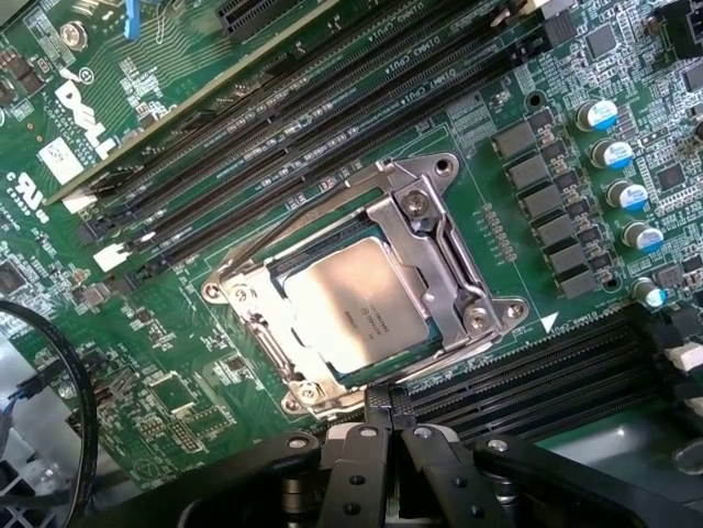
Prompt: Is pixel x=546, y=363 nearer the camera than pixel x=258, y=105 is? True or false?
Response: false

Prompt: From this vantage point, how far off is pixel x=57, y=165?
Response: approximately 153 millimetres

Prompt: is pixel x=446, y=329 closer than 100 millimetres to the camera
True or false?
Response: false

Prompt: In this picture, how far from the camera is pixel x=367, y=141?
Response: approximately 137 millimetres

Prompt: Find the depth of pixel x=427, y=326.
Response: approximately 152 millimetres

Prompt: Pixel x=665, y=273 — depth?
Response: approximately 140 millimetres

